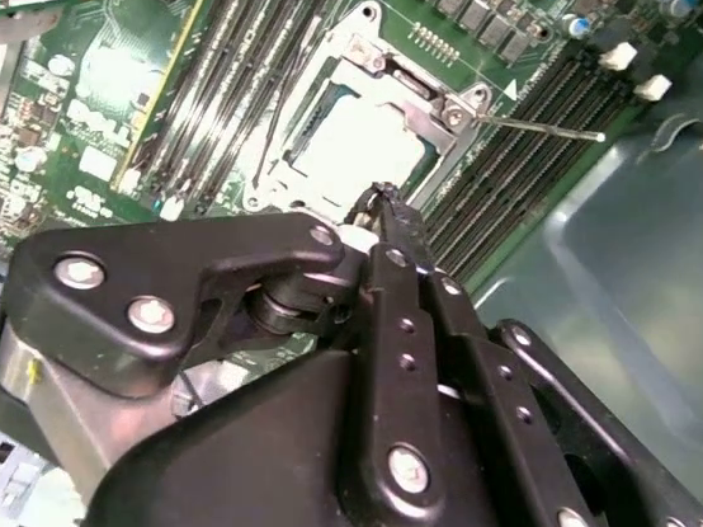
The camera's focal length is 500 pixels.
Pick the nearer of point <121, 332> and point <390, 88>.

point <121, 332>

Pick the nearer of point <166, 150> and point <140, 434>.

point <140, 434>

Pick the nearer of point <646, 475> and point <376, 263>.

point <646, 475>

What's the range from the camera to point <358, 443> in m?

0.067m

